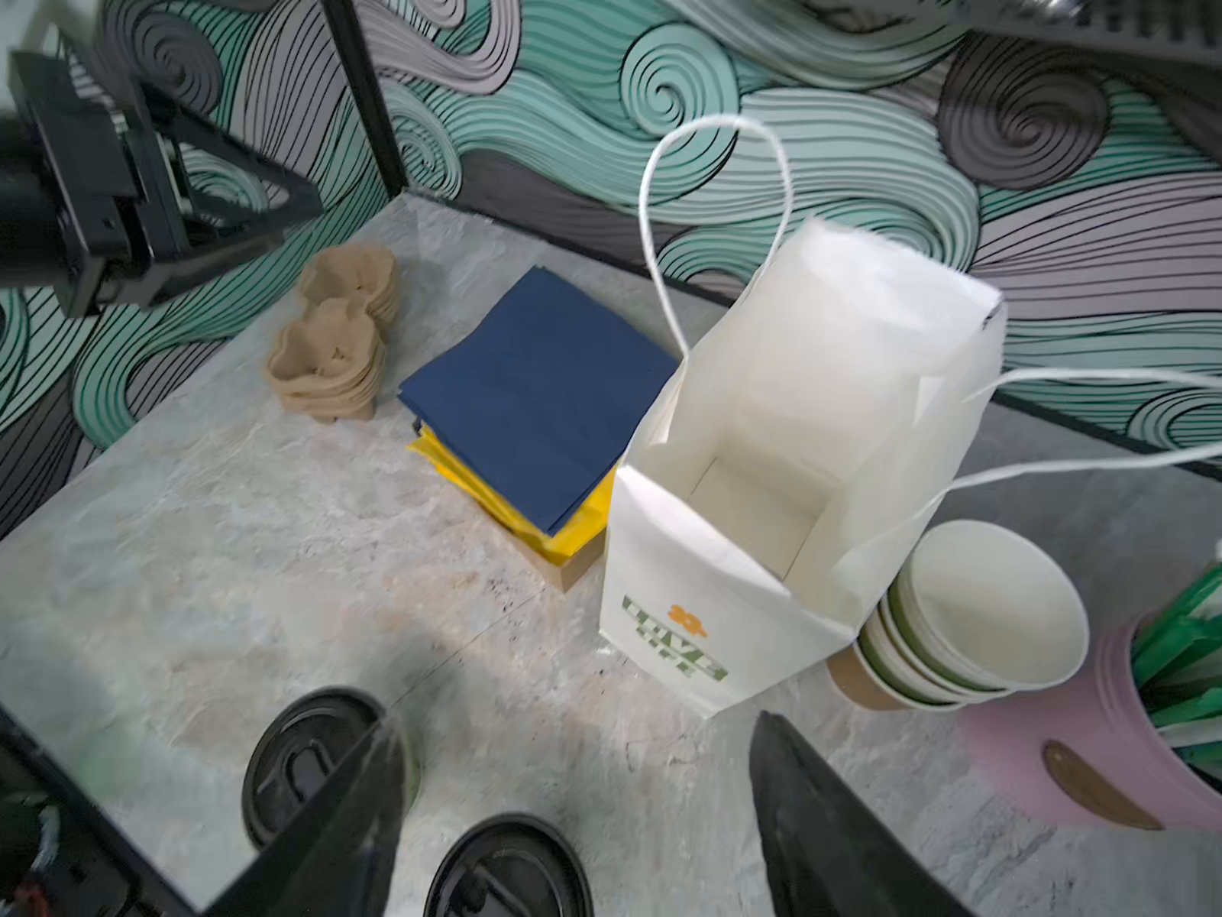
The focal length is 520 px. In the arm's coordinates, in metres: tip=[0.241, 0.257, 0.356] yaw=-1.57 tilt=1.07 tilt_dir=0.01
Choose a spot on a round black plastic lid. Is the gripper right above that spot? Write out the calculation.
Round black plastic lid: at (319, 727)
Where the gripper would land: (584, 811)
Gap right in the image ≈ -0.156 m
Gap up in the image ≈ 0.037 m
Image right, in the arm's axes = (cos(yaw), sin(yaw)) = (cos(-1.57), sin(-1.57)) = (0.001, -1.000)
Image up, in the arm's axes = (-sin(yaw), cos(yaw)) = (1.000, 0.001)
Move = gap right × image right + gap up × image up = -0.156 × (0.001, -1.000) + 0.037 × (1.000, 0.001) = (0.037, 0.156) m
Target = tip + move = (0.241, 0.257) + (0.037, 0.156) = (0.278, 0.413) m
Length of the move = √(0.037² + 0.156²) = 0.160 m
Lined up (within 0.02 m)? 0.160 ≥ 0.02, so no
